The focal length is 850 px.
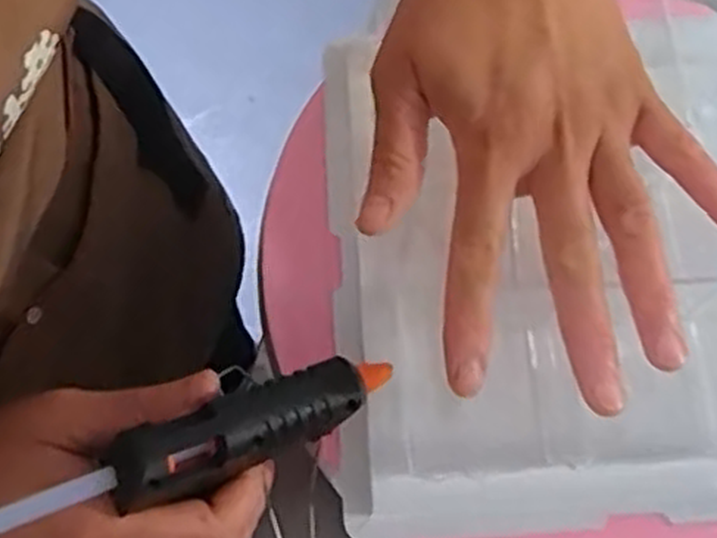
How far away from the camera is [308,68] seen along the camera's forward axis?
4.428 ft

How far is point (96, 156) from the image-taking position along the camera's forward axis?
17.53 inches

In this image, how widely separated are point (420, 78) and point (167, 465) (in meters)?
0.159

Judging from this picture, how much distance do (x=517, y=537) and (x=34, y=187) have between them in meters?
0.242

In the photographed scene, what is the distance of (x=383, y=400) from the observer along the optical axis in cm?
36.4

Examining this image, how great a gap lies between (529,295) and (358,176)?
95 mm

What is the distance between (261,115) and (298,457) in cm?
102.7

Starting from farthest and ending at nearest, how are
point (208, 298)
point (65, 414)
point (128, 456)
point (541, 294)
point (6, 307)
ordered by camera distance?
1. point (208, 298)
2. point (6, 307)
3. point (541, 294)
4. point (65, 414)
5. point (128, 456)

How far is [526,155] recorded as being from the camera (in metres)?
0.303

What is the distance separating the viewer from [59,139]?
36.3 cm

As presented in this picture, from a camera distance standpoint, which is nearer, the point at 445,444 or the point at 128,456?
the point at 128,456

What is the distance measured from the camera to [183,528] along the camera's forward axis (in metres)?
0.315

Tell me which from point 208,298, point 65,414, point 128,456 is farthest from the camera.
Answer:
point 208,298

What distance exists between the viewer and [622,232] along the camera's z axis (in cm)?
30.6

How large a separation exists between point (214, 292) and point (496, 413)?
389 millimetres

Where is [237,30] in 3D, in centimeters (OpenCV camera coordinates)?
(-20.5, -40.6, 140.6)

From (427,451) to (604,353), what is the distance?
92 mm

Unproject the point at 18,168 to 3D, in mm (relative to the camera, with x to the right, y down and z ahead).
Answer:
(-137, -41, 341)

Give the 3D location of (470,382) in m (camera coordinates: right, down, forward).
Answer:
(0.039, 0.039, 0.308)

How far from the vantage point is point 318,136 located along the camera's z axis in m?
0.410

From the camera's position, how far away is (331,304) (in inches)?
15.26

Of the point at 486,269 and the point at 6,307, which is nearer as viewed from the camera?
the point at 486,269

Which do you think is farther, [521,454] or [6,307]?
[6,307]
